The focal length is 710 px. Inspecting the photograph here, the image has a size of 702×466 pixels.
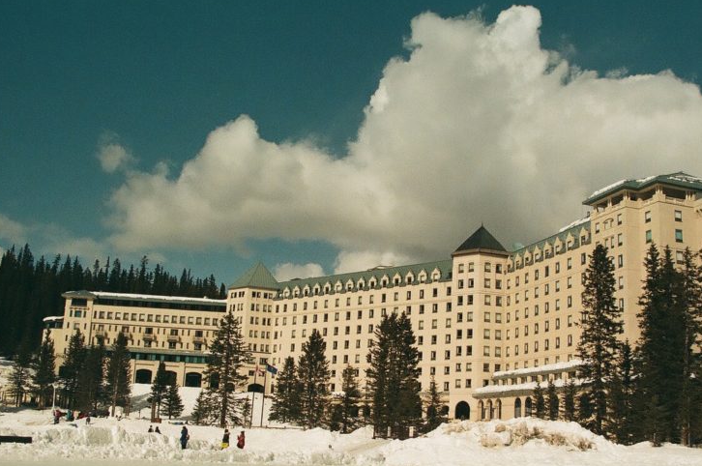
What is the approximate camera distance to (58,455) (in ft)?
149

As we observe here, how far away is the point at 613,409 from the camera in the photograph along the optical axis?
235ft

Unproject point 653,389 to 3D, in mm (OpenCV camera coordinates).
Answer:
(29029, 14998, 66151)

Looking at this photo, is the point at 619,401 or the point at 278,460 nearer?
the point at 278,460

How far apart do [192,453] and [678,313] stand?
48.2 metres

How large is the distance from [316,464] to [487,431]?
19.8 m

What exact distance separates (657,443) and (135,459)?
44.3 m

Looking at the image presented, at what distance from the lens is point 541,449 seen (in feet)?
195

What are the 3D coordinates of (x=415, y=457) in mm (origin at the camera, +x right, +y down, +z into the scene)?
(5353, 18632, 58088)

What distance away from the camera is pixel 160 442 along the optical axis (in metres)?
57.2

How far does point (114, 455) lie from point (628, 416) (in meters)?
47.1

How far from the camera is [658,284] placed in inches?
2904

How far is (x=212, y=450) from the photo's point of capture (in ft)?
178

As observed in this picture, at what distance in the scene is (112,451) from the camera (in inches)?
1954

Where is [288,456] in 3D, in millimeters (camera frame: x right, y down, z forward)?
(-4715, 17076, 54023)

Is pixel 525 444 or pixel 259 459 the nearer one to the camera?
pixel 259 459

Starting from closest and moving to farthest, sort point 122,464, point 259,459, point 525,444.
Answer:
point 122,464 → point 259,459 → point 525,444

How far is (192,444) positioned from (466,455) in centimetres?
2288

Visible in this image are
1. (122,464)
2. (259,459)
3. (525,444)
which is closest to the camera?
(122,464)

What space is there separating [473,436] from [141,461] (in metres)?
32.0

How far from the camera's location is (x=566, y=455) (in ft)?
178

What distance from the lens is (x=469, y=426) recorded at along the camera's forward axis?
68355mm

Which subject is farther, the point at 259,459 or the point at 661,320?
the point at 661,320
